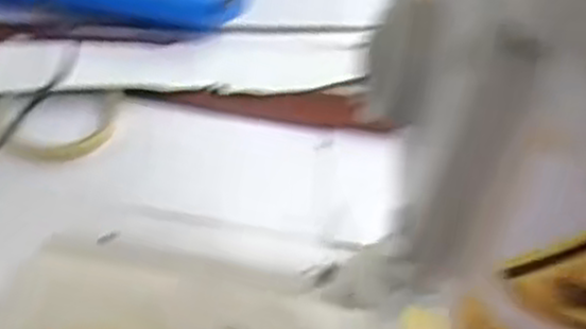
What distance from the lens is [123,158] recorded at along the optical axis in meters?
0.590

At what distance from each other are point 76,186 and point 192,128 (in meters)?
0.095

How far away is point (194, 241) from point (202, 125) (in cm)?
9.7

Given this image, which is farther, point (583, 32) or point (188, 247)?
point (188, 247)

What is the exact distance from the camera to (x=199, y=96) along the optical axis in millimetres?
618

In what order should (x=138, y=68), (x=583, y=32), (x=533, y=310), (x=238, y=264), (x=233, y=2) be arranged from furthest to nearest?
(x=233, y=2)
(x=138, y=68)
(x=238, y=264)
(x=533, y=310)
(x=583, y=32)

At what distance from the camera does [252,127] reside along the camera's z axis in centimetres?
62.0

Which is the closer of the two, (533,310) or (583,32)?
(583,32)

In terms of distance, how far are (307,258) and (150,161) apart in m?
0.133

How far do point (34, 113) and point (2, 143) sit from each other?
0.101 ft

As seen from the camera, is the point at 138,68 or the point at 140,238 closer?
the point at 140,238

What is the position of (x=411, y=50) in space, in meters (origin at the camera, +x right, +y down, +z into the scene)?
(0.034, -0.033, 0.246)

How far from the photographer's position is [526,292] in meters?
0.241

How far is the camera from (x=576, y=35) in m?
0.195

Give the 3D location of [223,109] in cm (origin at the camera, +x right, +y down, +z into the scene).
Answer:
(-5.2, -4.1, 62.1)

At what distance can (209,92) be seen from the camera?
2.035 feet

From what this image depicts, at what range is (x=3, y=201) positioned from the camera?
0.540m

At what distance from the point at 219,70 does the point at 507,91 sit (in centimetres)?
43.6

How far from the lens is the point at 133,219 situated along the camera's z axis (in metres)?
0.565

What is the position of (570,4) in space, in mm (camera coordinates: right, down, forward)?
(62, -36, 193)

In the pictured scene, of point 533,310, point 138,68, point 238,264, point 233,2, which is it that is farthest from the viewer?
point 233,2

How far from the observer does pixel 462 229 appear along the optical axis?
247mm

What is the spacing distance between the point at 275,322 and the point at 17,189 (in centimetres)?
21.5
